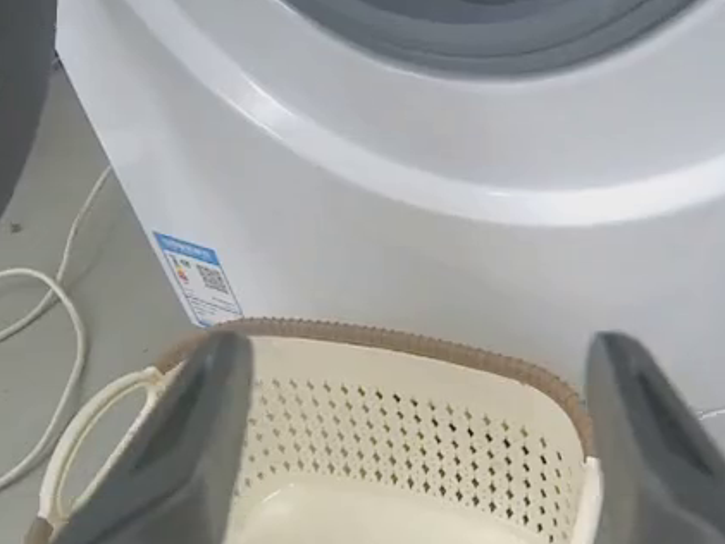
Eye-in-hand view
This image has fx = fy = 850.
depth to pixel (572, 169): 17 inches
farther from viewpoint pixel (16, 73) vs pixel (154, 64): Pixel (154, 64)
depth to pixel (682, 348): 18 inches
pixel (23, 374) depth estimate: 32 inches
Euclidean pixel (23, 374)–pixel (16, 73): 17 inches
